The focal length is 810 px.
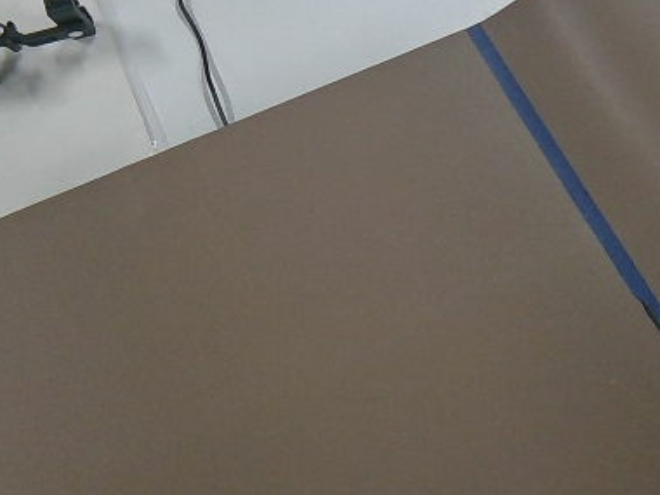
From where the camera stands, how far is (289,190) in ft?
1.559

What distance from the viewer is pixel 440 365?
0.431 metres

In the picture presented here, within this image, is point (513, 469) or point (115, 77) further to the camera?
point (115, 77)

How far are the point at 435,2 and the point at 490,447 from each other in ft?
1.232

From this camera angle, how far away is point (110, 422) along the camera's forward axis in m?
0.432

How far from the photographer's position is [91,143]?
0.612 m

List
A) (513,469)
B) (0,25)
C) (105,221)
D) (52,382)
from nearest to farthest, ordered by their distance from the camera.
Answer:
1. (513,469)
2. (52,382)
3. (105,221)
4. (0,25)

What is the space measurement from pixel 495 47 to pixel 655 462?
0.260 m

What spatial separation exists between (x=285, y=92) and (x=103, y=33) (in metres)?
0.159

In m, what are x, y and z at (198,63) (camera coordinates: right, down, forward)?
(-0.103, -0.144, 0.634)

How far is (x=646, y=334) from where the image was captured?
42.9cm

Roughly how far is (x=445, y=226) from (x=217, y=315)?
0.452 feet

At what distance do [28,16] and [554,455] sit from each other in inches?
20.68

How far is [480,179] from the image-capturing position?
0.469 m

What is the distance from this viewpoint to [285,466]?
418 mm

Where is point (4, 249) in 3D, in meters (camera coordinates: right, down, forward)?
(-0.189, 0.001, 0.473)

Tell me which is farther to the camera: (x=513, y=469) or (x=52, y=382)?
(x=52, y=382)

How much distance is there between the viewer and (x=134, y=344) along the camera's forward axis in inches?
17.60

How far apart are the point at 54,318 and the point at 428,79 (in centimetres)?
26.1

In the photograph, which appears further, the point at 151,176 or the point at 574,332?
the point at 151,176

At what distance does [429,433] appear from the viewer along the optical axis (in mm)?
419

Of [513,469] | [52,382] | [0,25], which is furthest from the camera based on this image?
[0,25]

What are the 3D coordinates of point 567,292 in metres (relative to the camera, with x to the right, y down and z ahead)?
(0.130, 0.025, 0.441)
